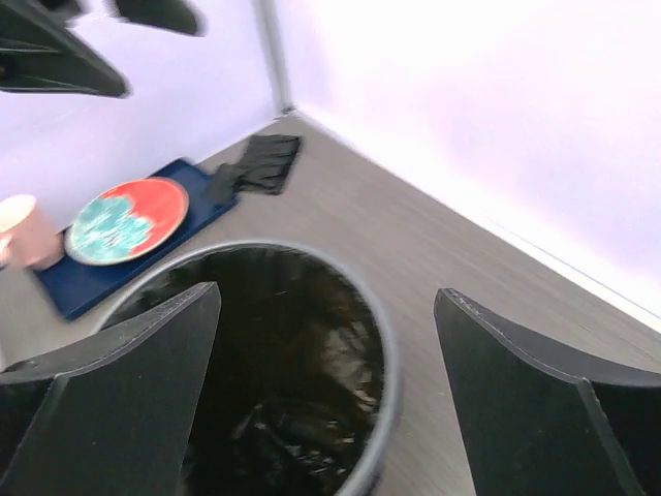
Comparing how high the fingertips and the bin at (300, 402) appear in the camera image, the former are higher.
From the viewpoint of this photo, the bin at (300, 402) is 45.7 cm away.
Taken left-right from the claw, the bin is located 3.4 cm to the left.
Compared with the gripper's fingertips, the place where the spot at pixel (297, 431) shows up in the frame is lower.
